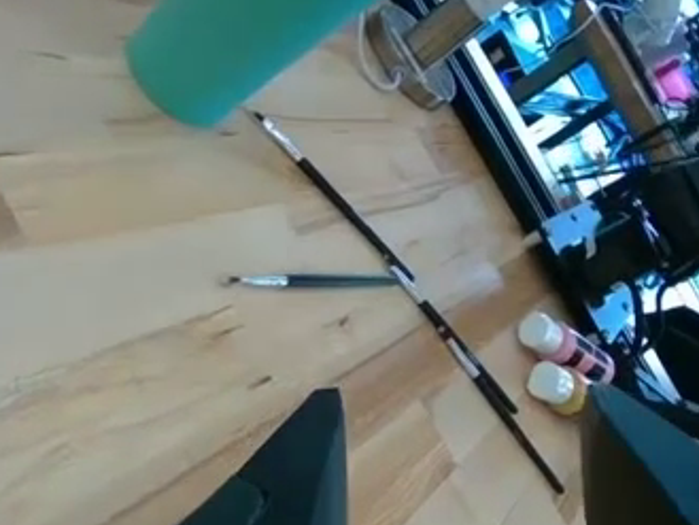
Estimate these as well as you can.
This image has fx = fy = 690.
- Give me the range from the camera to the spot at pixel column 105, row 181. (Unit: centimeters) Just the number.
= 29.9
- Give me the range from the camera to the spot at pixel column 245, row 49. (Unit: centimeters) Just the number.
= 32.2
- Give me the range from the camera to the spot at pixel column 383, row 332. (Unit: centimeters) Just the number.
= 39.3
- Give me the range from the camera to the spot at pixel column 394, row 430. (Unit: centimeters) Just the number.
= 35.8
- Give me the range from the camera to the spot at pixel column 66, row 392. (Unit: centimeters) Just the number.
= 23.9
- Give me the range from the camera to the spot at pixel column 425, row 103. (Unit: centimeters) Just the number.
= 59.9
